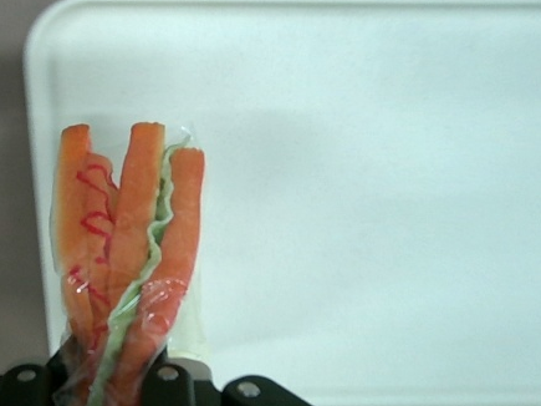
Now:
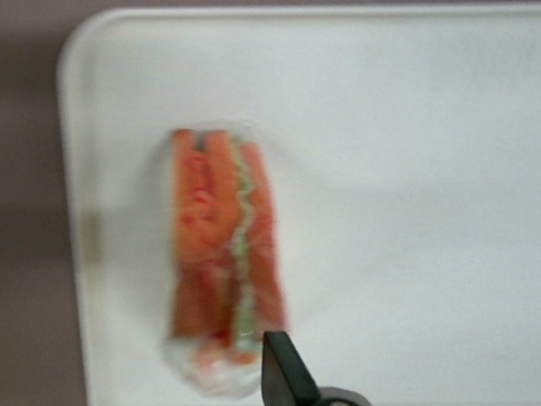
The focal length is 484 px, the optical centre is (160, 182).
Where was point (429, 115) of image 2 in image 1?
[383, 104]
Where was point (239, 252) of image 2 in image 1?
moved
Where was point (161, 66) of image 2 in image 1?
[122, 54]
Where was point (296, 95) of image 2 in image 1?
[254, 83]
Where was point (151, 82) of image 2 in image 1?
[112, 70]
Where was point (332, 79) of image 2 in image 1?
[289, 68]
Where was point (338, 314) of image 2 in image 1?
[301, 302]
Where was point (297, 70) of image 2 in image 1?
[255, 59]
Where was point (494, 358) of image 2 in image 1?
[453, 346]
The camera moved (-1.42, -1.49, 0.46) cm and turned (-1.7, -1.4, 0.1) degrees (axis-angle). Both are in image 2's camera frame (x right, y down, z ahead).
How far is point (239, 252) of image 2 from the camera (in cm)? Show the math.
In image 1: it moved, so can't triangulate
Estimated depth ≈ 19.4 cm
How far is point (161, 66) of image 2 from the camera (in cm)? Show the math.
In image 1: (122, 54)
Lens distortion: small
With the camera's turn undone = (122, 54) rotated by (1.7, 1.4, -0.1) degrees = (133, 39)
Shift in x = 133 − 161 = -28 px
Pixels from centre = 133 − 160 = -27 px
Depth = (focal length × move right − pixels from centre × move ahead) / shift = (484 × (-1.42) − (-27) × 0.46) / (-28) = (-687.28 − (-12.42)) / (-28) = -674.86 / (-28) = 24.1 cm
